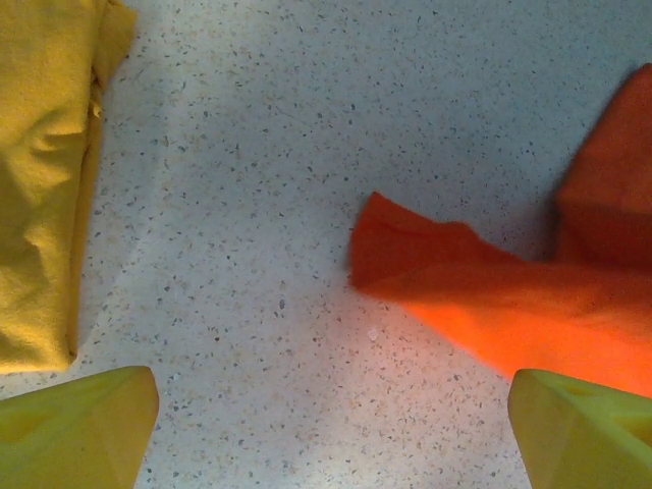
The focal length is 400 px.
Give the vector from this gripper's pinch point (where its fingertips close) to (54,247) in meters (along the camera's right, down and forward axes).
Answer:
(-0.122, -0.033, 0.081)

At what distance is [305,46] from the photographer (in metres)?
0.26

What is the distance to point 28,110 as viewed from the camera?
17.7 centimetres

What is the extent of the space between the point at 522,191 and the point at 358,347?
0.19 meters

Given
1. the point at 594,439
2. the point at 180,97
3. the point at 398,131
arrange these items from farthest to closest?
1. the point at 398,131
2. the point at 180,97
3. the point at 594,439

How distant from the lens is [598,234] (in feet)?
1.04

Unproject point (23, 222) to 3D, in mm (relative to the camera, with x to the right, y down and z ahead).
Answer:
(-133, -9, 172)

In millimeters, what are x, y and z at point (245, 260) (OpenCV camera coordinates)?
(-47, 9, 229)

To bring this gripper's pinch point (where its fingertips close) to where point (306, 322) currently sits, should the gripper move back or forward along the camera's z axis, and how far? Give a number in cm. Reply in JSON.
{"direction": "forward", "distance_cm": 14.5}

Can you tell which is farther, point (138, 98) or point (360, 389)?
point (360, 389)

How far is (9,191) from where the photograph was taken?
0.17 meters

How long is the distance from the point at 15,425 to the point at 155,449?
5.88 inches

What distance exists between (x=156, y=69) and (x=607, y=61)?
0.43 metres

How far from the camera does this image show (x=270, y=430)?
0.727 feet

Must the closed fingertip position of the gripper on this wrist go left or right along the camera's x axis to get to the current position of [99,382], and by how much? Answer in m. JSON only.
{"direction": "left", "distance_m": 0.048}

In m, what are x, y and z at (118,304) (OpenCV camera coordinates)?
(-0.106, 0.031, 0.201)

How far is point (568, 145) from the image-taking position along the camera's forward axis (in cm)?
35.6

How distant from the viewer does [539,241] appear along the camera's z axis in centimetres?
32.4

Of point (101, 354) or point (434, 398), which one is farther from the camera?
point (434, 398)

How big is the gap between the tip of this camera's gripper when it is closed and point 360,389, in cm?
16.4

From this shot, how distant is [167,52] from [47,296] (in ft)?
0.49

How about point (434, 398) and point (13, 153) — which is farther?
point (434, 398)

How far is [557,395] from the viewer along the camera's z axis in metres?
0.07

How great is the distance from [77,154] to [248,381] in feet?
0.47

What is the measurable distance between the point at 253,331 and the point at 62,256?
0.10 m

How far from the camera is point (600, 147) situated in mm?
363

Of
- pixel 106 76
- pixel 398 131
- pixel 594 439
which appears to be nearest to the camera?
pixel 594 439
